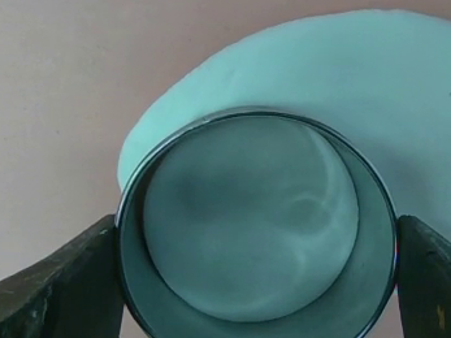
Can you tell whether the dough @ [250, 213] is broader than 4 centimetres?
Yes
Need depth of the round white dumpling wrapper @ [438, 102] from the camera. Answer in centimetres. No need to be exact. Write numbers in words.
Fifteen centimetres
